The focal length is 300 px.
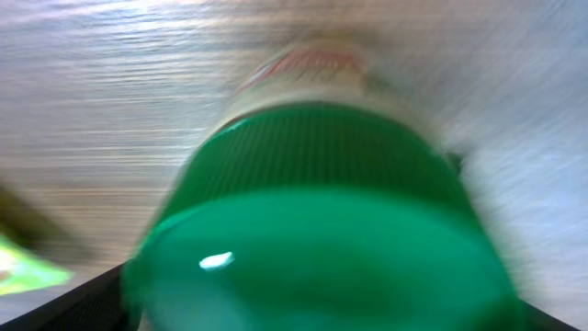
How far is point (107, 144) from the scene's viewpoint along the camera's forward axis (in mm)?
140

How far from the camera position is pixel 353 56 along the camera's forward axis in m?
0.107

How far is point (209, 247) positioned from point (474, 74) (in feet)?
0.349

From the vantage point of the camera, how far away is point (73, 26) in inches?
4.39

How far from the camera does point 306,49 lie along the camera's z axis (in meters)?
0.107

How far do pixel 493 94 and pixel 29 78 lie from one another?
0.187 meters

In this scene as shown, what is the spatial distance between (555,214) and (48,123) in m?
0.238

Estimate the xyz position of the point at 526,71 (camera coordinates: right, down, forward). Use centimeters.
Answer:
(8.3, -3.3, 10.4)

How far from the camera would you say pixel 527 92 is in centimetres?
10.8

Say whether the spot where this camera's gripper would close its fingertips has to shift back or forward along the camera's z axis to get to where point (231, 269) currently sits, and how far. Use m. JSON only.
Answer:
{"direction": "back", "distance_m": 0.032}

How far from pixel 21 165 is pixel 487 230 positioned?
0.783ft

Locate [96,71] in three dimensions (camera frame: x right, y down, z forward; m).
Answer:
(-0.080, -0.038, 0.120)

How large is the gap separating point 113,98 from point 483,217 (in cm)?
17.6

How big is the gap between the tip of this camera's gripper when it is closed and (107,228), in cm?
13.5

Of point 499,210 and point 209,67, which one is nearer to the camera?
point 209,67

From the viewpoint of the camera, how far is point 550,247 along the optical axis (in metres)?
0.146

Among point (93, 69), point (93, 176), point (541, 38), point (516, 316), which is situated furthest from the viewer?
point (93, 176)

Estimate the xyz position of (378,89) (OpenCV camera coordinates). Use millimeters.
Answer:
(32, -28, 111)

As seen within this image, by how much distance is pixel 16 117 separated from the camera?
137 mm

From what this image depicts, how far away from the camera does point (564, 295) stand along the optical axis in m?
0.164

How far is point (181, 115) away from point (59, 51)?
0.171 ft

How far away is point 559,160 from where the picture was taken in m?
0.121

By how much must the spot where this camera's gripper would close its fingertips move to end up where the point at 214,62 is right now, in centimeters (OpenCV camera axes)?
(-2.9, -7.4, 1.9)

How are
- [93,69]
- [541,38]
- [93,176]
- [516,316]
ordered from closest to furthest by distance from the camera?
[516,316] < [541,38] < [93,69] < [93,176]

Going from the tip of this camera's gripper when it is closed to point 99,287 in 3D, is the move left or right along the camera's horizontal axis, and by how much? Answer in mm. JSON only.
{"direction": "left", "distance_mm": 47}

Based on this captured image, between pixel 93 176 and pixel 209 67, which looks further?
pixel 93 176

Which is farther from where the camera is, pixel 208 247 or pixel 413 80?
pixel 413 80
